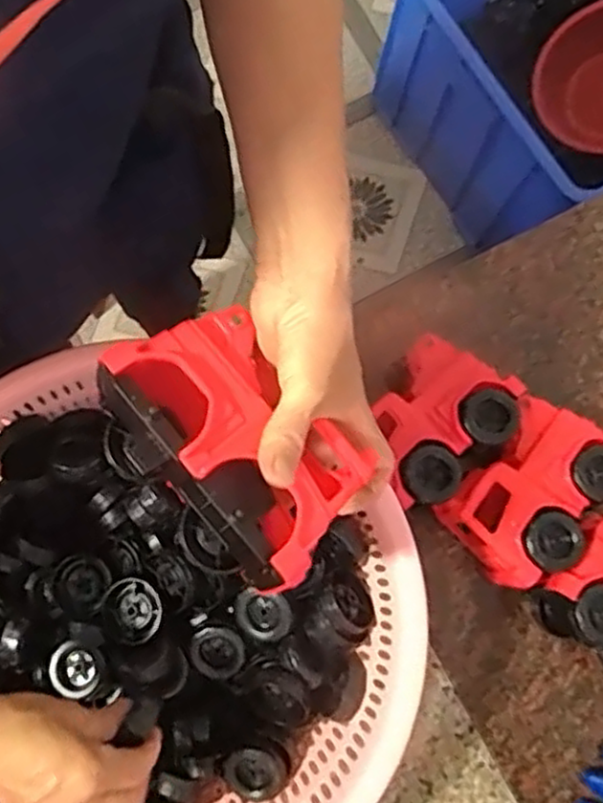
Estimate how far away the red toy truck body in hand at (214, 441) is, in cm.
40.7
